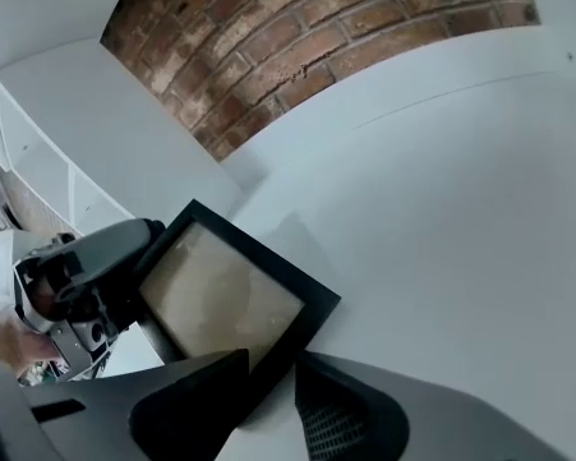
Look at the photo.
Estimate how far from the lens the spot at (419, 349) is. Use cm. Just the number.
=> 8.6
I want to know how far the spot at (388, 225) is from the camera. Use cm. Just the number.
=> 15.6
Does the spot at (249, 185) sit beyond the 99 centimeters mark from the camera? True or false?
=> False
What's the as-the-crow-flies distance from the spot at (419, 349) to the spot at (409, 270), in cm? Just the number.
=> 5.3
